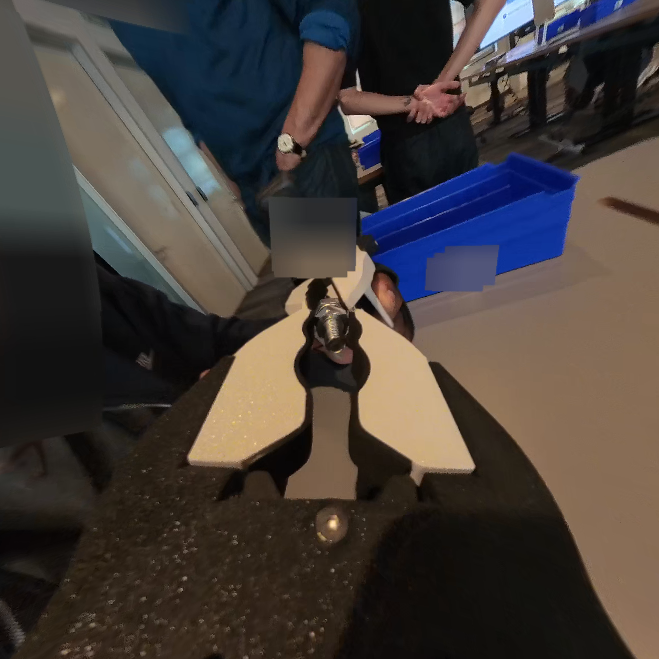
farther from lens, the blue bin at (x=499, y=221) or pixel (x=246, y=291) ... pixel (x=246, y=291)
nearer of the bolt at (x=333, y=335) and the grey table at (x=534, y=356) ... the bolt
estimated depth of pixel (x=150, y=193) ... 2453 millimetres
estimated depth of the hex nut at (x=327, y=309) ... 145 millimetres
farther target (pixel (x=357, y=322), pixel (x=140, y=116)) ... pixel (x=140, y=116)
camera range to pixel (x=106, y=65) ... 2335 millimetres
distant one of pixel (x=629, y=244), pixel (x=448, y=188) ... pixel (x=448, y=188)
Euclidean distance pixel (x=150, y=193) to the hex nut at (x=327, y=309) ... 3049 millimetres
